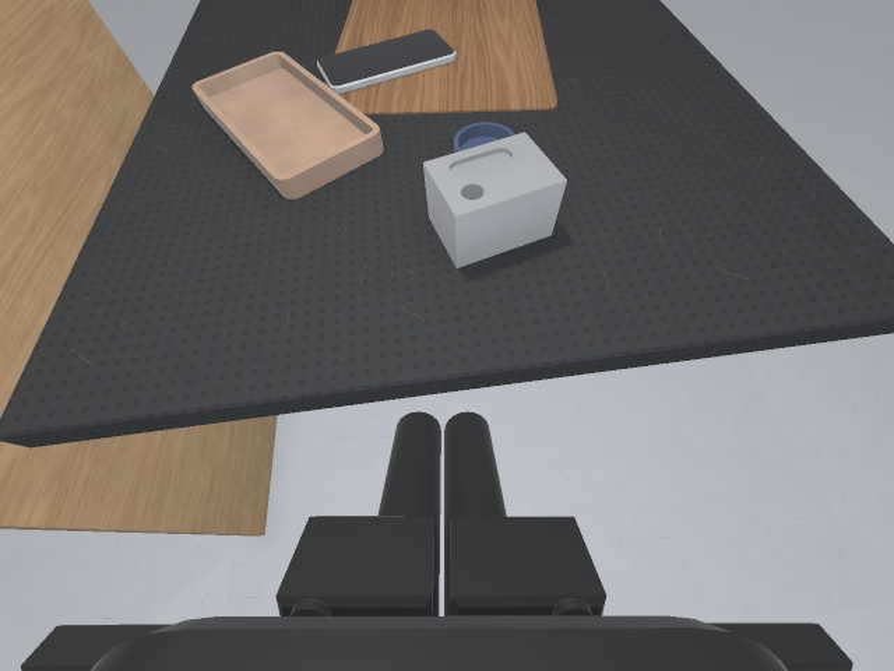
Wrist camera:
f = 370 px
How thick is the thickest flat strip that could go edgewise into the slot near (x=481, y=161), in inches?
0.7
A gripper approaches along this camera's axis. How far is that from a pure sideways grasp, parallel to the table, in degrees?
61
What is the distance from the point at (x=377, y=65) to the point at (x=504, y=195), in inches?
11.5
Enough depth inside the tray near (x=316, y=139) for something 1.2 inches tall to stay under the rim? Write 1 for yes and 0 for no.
0
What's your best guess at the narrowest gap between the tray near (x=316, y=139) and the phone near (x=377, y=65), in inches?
0.4
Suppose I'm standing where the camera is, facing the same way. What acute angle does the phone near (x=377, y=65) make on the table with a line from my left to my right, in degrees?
25
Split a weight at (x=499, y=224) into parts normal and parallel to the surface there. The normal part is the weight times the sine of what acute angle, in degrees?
0
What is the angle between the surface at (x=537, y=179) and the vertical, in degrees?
89
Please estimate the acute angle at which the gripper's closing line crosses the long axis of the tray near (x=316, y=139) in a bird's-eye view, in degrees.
50
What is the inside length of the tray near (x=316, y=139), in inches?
7.7
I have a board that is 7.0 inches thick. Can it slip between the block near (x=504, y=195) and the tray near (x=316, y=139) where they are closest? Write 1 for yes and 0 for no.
0
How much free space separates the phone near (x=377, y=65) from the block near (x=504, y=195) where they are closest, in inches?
8.4
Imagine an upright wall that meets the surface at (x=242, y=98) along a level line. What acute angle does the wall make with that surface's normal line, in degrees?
0
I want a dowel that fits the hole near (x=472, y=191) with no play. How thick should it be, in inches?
0.6
